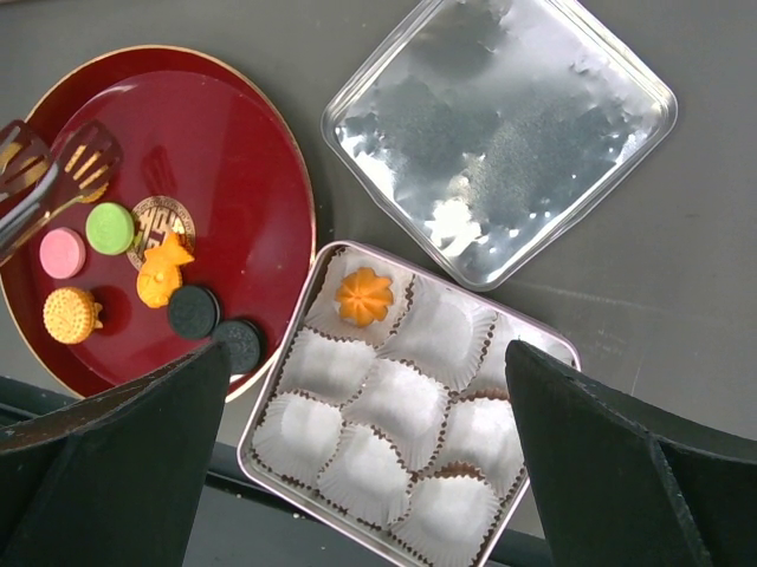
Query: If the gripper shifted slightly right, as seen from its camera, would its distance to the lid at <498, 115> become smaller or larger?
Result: Smaller.
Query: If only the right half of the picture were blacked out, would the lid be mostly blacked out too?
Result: Yes.
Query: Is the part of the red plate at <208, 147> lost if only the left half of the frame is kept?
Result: No.
